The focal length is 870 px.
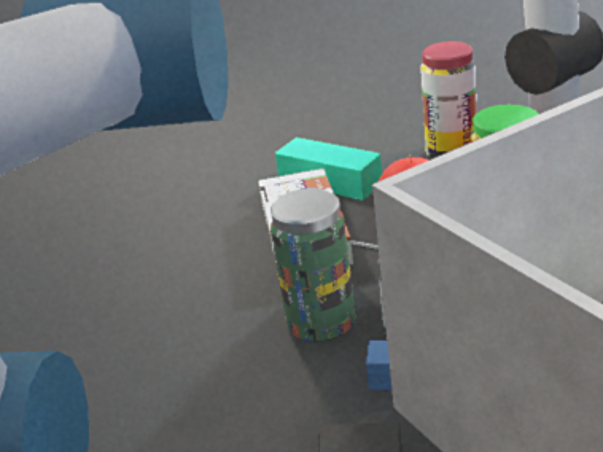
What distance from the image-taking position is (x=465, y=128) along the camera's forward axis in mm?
1099

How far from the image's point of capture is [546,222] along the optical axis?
0.754 metres

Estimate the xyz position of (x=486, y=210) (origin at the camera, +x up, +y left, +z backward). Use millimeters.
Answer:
(13, -148, -708)

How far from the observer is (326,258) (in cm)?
79.5

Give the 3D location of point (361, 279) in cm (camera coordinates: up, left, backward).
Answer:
(-5.6, -6.4, -92.9)

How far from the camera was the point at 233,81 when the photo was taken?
4.856 ft

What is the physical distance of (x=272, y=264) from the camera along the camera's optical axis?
97.4 cm

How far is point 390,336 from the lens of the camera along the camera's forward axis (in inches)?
28.08

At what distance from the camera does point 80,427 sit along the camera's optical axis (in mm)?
597

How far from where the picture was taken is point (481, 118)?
3.118 ft

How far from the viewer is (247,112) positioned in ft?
4.456

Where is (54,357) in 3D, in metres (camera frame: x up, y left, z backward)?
(-0.086, 0.162, -0.562)
